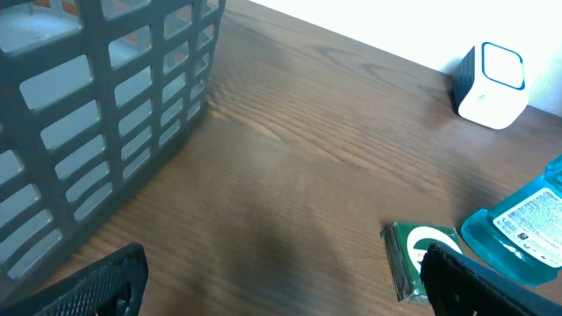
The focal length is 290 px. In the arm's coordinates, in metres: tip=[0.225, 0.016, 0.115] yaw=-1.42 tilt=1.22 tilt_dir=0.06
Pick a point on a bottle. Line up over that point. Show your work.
Bottle: at (527, 223)
Where the gripper would land: below the image
Error right in the image ≈ 0.231 m
Error up in the image ≈ 0.084 m
Image right, in the arm's axes = (cos(yaw), sin(yaw)) = (cos(-1.42), sin(-1.42)) = (0.150, -0.989)
Image up, in the arm's axes = (-sin(yaw), cos(yaw)) = (0.989, 0.150)
Move = error right × image right + error up × image up = 0.231 × (0.150, -0.989) + 0.084 × (0.989, 0.150) = (0.118, -0.216) m
Goal = tip + move = (0.225, 0.016) + (0.118, -0.216) = (0.343, -0.200) m
Length of the move = √(0.118² + (-0.216)²) = 0.246 m
Lined up already (within 0.02 m)? 0.246 ≥ 0.02, so no
